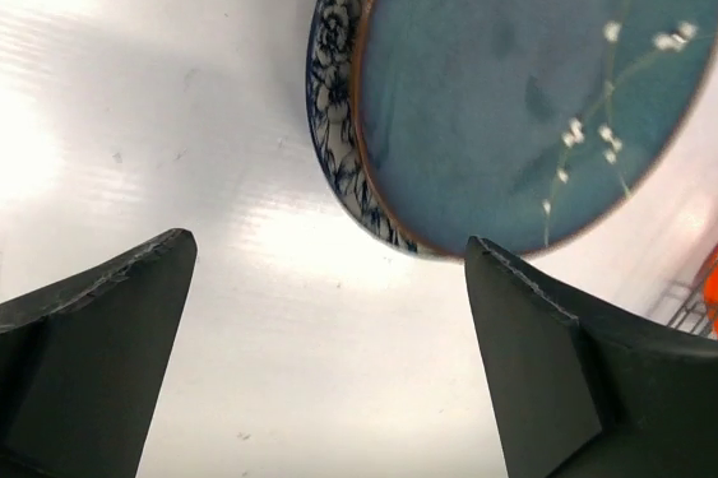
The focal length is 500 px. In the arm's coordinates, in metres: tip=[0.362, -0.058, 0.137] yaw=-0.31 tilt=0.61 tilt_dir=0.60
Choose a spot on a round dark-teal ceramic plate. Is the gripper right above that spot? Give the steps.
Round dark-teal ceramic plate: at (512, 56)
Where the gripper would land: (245, 134)
Gap right in the picture ≈ 0.125 m
Gap up in the picture ≈ 0.036 m
Picture right, in the arm's axes = (cos(yaw), sin(yaw)) = (cos(-0.31), sin(-0.31)) = (0.952, -0.305)
Picture up, in the arm's axes = (-sin(yaw), cos(yaw)) = (0.305, 0.952)
Move = gap right * picture right + gap up * picture up = 0.125 * (0.952, -0.305) + 0.036 * (0.305, 0.952) = (0.130, -0.004) m
Target = tip + move = (0.362, -0.058) + (0.130, -0.004) = (0.492, -0.062) m
Length of the move = sqrt(0.130^2 + (-0.004)^2) = 0.130 m
Lined up (within 0.02 m)? 0.130 >= 0.02, so no
